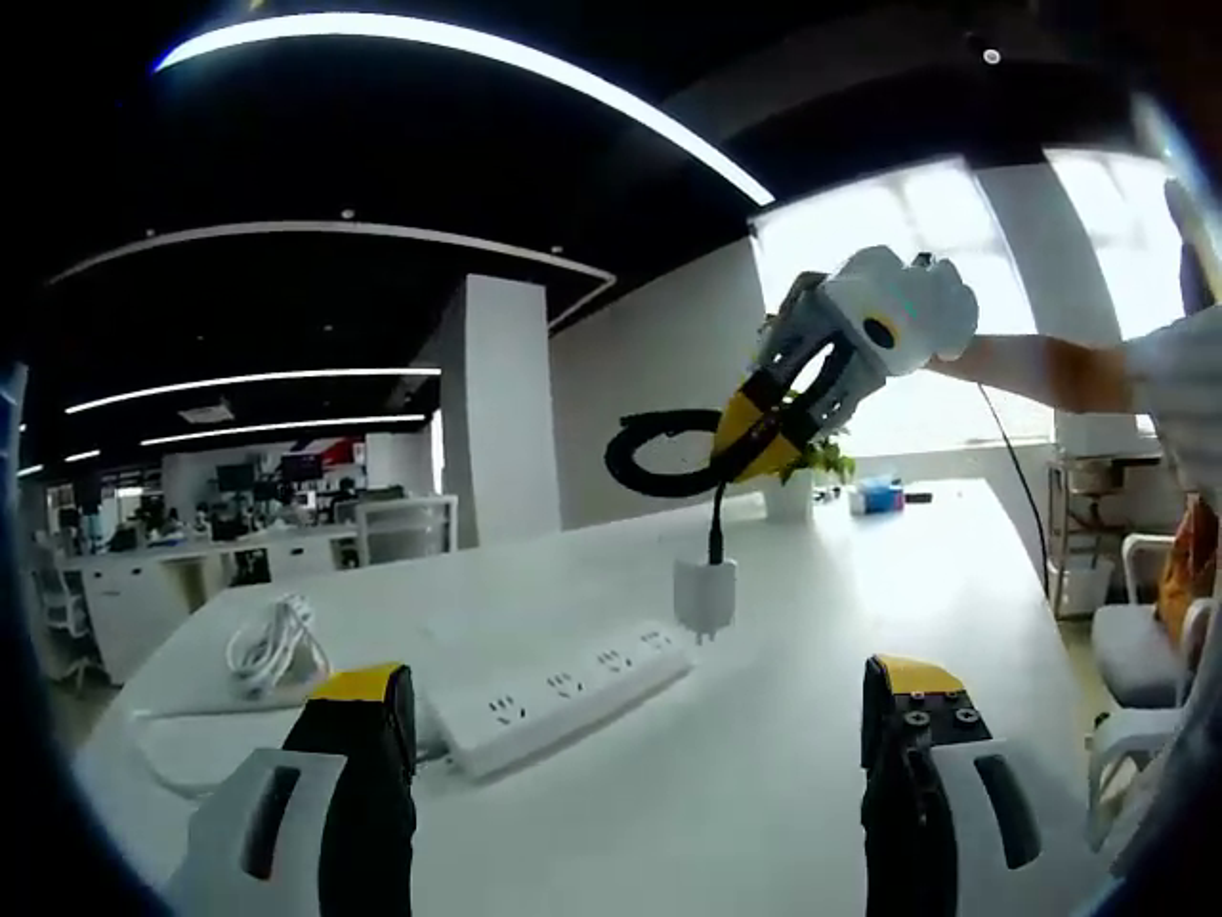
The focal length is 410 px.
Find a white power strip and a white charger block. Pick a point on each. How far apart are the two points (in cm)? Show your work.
White power strip: at (503, 721), depth ~ 19.7 cm
White charger block: at (707, 587), depth ~ 24.6 cm
Offset across the image ~ 14.2 cm
Depth offset = 24.6 - 19.7 = 4.9 cm
Distance = sqrt(offset across the image**2 + depth offset**2) = sqrt(14.2**2 + 4.9**2) = 15.0 cm
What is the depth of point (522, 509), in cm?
292.4
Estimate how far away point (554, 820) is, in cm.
13.9
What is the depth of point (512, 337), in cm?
285.2
